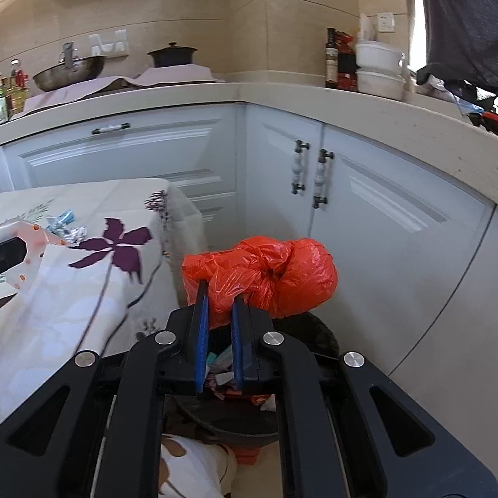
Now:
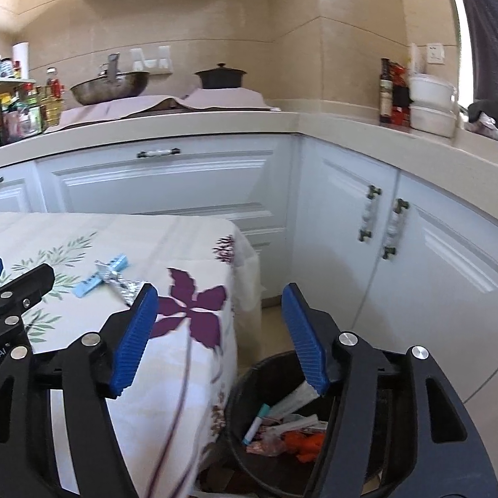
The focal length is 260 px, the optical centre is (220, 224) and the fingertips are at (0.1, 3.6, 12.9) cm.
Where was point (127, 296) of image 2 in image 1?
[68, 239]
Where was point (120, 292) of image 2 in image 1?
[63, 237]
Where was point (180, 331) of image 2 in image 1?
[104, 260]
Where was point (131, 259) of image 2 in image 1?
[77, 214]
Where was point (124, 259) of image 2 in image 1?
[71, 214]
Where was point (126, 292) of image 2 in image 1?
[68, 236]
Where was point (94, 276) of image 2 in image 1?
[46, 230]
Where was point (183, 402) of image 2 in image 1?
[97, 310]
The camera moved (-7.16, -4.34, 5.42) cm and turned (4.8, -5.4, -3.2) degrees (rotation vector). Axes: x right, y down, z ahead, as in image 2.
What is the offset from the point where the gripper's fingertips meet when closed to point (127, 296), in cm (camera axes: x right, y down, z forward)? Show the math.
Match in image 1: (68, 239)
Lens distortion: too large to triangulate
Depth ≈ 26.9 cm
Right of the camera ≈ -10.3 cm
Down from the camera ≈ 8.0 cm
From the fingertips = (right, down, depth) - fingertips = (-10.3, 8.0, 26.9) - (0.1, 3.6, 12.9) = (-10.4, 4.4, 14.0) cm
Is that point where the fingertips would close? no
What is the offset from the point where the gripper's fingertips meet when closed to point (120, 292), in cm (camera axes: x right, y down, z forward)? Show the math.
Match in image 1: (63, 237)
Lens distortion: too large to triangulate
Depth ≈ 27.6 cm
Right of the camera ≈ -11.4 cm
Down from the camera ≈ 7.9 cm
From the fingertips = (right, down, depth) - fingertips = (-11.4, 7.9, 27.6) - (0.1, 3.6, 12.9) = (-11.5, 4.3, 14.7) cm
Is that point where the fingertips would close? no
